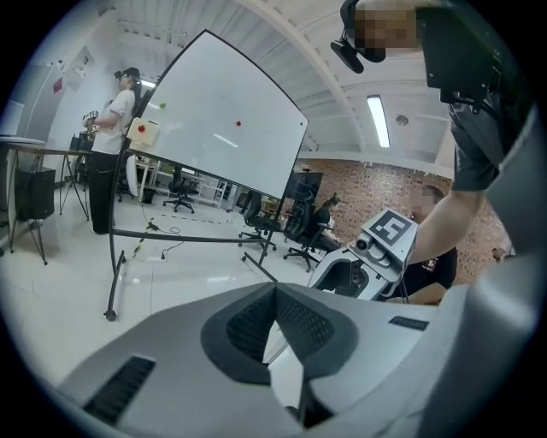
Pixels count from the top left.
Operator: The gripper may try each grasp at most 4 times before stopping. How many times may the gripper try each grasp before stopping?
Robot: It may try each grasp at most 4 times.
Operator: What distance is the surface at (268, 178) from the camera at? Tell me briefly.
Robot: About 4.0 ft from the camera.
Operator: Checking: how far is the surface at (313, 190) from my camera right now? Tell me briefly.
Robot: 10.3 ft.
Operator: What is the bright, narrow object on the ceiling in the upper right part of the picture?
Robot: A ceiling light
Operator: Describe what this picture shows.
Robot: A fisheye view past a grey gripper with dark jaws shows a bright room with a whiteboard on a rolling frame, black office chairs, a brick-patterned wall, and people, one of them standing at the left.
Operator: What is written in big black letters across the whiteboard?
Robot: There are no big black letters on the whiteboard; it is mostly blank with a few small coloured dots.
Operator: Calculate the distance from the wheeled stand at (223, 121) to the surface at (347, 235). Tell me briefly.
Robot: Roughly 12.2 ft in a straight line.
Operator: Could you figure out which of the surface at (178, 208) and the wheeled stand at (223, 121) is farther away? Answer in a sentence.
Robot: The surface at (178, 208) sits farther back.
